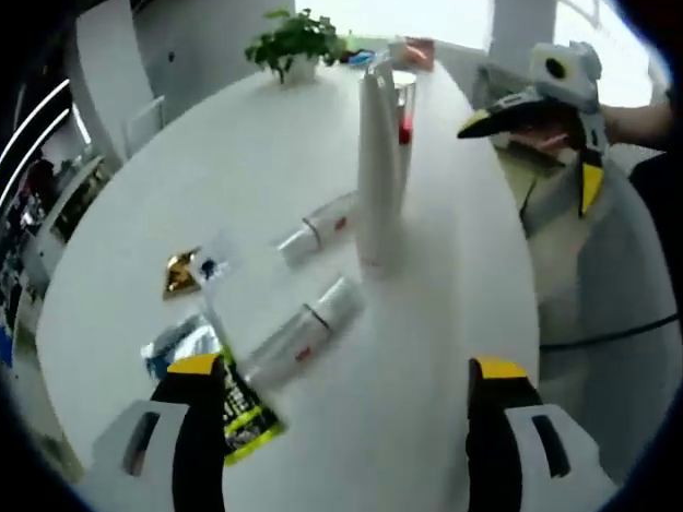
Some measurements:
Looking through the camera, the gold packet at <179, 272> is about twenty-four centimetres away.
Point <366, 246> is more remote from the camera than the tall white tube at <376, 159> by six centimetres.
The photo places the white table at <451, 301> at a depth of twenty centimetres.
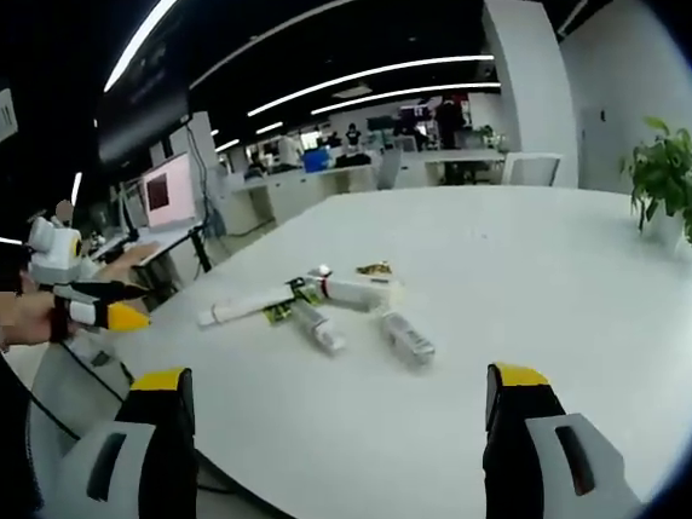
Looking through the camera, the long tube at <249, 307> is about forty-four centimetres away.
Point <215, 226> is more remote from the camera than point <427, 284> by three hundred fifty-three centimetres.
The photo places point <547, 297> at a depth of thirty-one centimetres.
